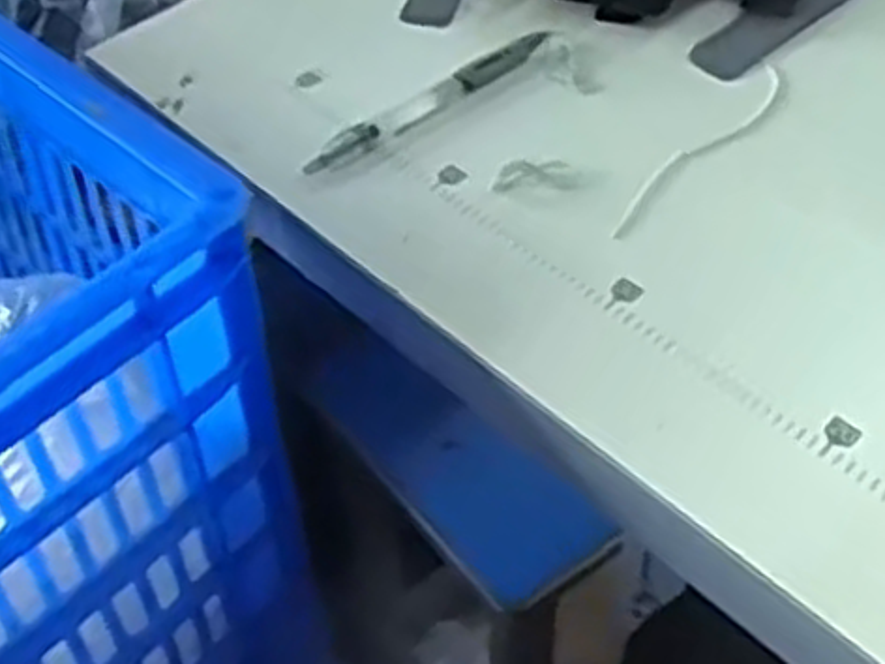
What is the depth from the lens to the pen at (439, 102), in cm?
61.0
